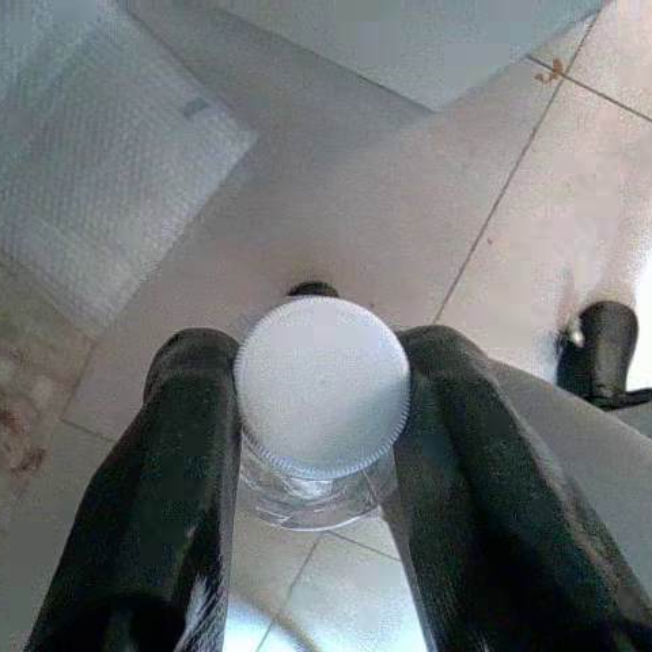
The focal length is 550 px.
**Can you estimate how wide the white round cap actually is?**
2.6 cm

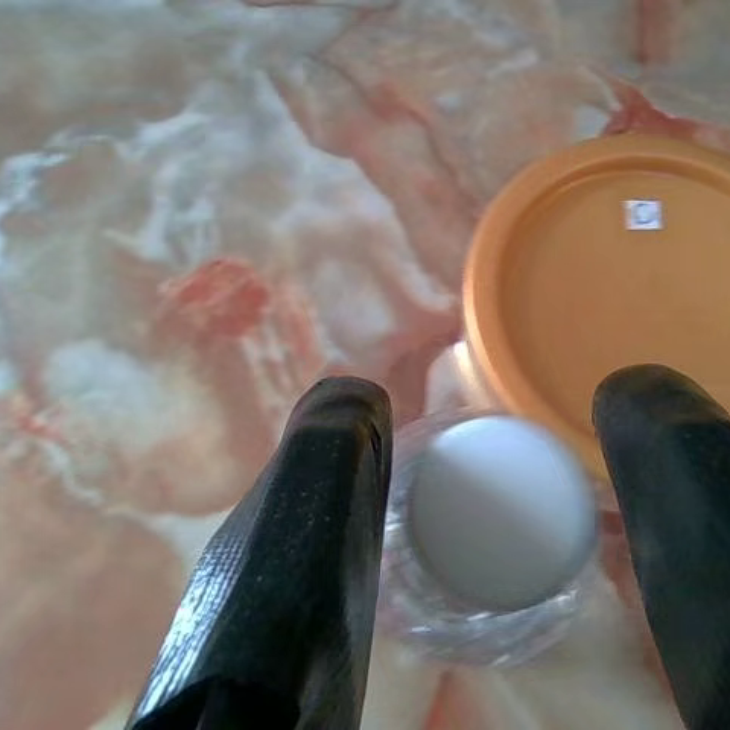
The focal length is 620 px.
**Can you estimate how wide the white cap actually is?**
2.6 cm

